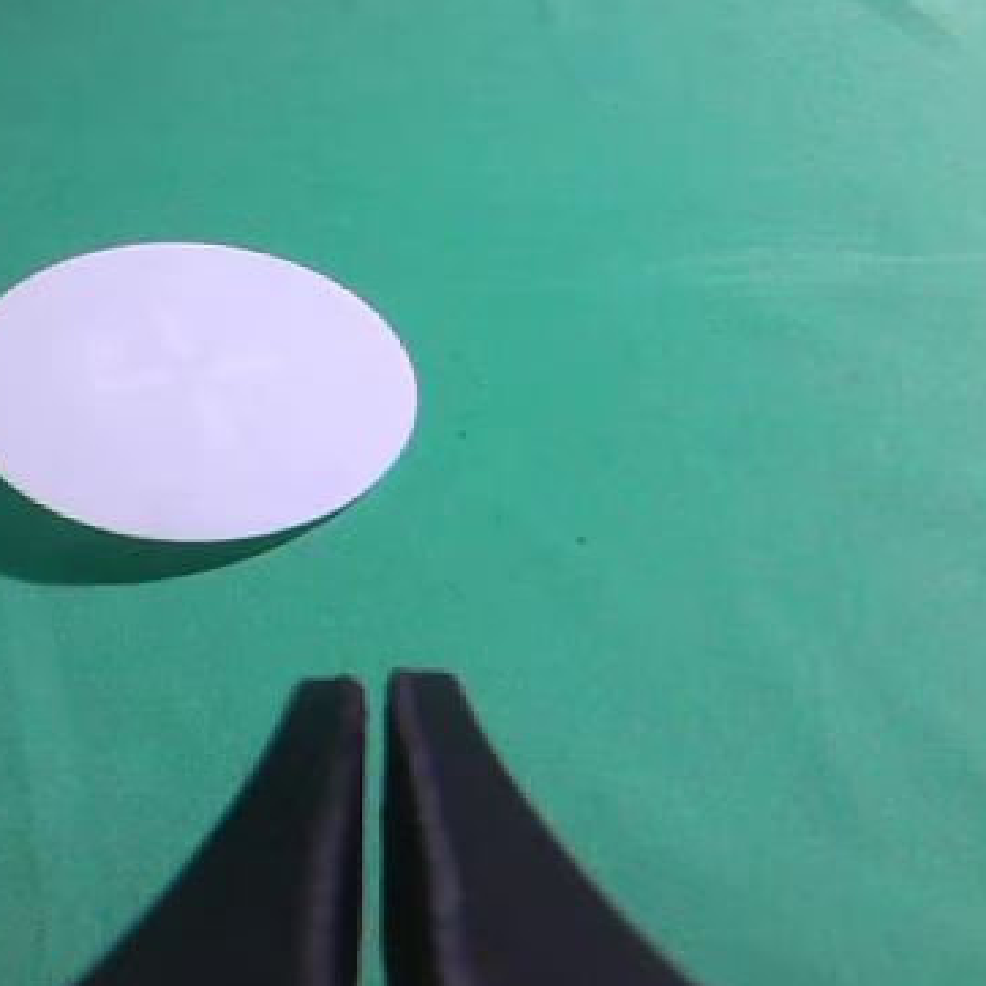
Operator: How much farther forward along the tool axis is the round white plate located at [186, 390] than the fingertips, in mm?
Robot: Around 223 millimetres forward.
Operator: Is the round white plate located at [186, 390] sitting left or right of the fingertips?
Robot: left
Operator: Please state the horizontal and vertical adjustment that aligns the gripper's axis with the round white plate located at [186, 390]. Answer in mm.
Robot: You'd move 48 millimetres left and 43 millimetres down.
